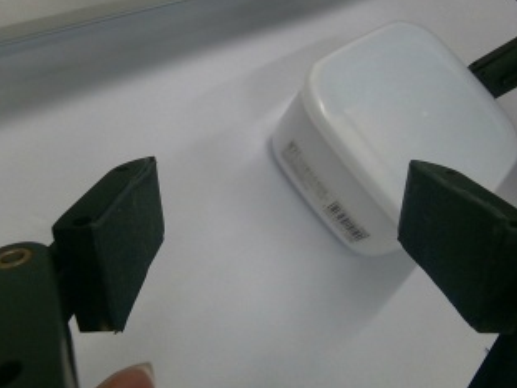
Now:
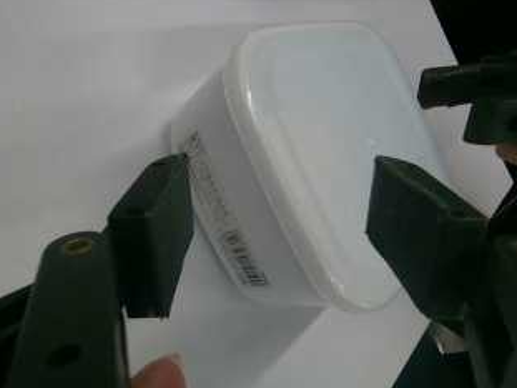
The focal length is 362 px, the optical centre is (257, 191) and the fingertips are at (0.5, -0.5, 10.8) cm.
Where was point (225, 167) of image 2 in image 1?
[317, 159]
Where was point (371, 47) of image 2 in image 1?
[416, 38]
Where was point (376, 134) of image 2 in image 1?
[434, 108]
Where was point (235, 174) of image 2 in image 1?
[325, 162]
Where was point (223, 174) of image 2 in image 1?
[317, 165]
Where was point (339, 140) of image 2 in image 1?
[400, 121]
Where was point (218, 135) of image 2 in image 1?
[308, 139]
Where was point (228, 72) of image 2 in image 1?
[305, 93]
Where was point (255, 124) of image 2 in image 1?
[330, 124]
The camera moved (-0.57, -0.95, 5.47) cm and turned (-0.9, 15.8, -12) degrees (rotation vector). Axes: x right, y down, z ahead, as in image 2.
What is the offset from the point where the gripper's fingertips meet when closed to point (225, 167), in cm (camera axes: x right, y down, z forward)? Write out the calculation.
Match in image 1: (317, 159)
Lens distortion: small
Corrected for the turn = (317, 159) rotated by (0.9, -15.8, 12) degrees = (223, 156)
Disparity in y = 156 - 167 = -11 px
Pixels from centre = 156 - 191 = -35 px
Depth = (focal length · move down - pixels from centre · move ahead) / disparity = (362 · (-0.95) - (-35) · 5.47) / (-11) = (-343.9 - (-191.45)) / (-11) = -152.45 / (-11) = 13.9 cm
Right of the camera = (x - centre x) · depth / focal length = (225 - 257) · 13.9 / 362 = -1.2 cm
Down from the camera = (y - centre y) · depth / focal length = (167 - 191) · 13.9 / 362 = -0.9 cm
From the fingertips = (right, down, depth) - fingertips = (-1.2, -0.9, 13.9) - (0.5, -0.5, 10.8) = (-1.7, -0.4, 3.1) cm
Between the fingers? no
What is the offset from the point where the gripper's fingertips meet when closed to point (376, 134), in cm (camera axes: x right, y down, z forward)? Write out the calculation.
Match in image 1: (434, 108)
Lens distortion: small
Corrected for the turn = (434, 108) rotated by (0.9, -15.8, 12) degrees = (336, 135)
Disparity in x = 336 - 376 = -40 px
Pixels from centre = 336 - 257 = 79 px
Depth = (focal length · move right - pixels from centre · move ahead) / disparity = (362 · (-0.57) - 79 · 5.47) / (-40) = (-206.34 - 432.13) / (-40) = -638.47 / (-40) = 16.0 cm
Right of the camera = (x - centre x) · depth / focal length = (376 - 257) · 16.0 / 362 = 5.3 cm
Down from the camera = (y - centre y) · depth / focal length = (134 - 191) · 16.0 / 362 = -2.5 cm
From the fingertips = (right, down, depth) - fingertips = (5.3, -2.5, 16.0) - (0.5, -0.5, 10.8) = (4.8, -2.0, 5.2) cm
Between the fingers? no
